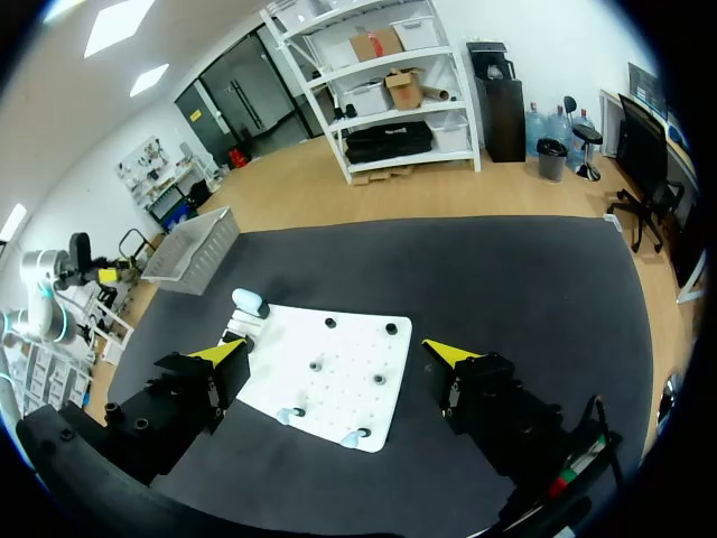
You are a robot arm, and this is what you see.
**Relative to the spot at (x=271, y=91), how far back does the spot at (x=184, y=175) sit?**
0.50 m

**Relative to the spot at (x=381, y=240), how far back does the spot at (x=504, y=122) sit?**
0.88 m

**Which has more distance from the camera: the spot at (x=341, y=377) or the spot at (x=334, y=76)?**
The spot at (x=334, y=76)

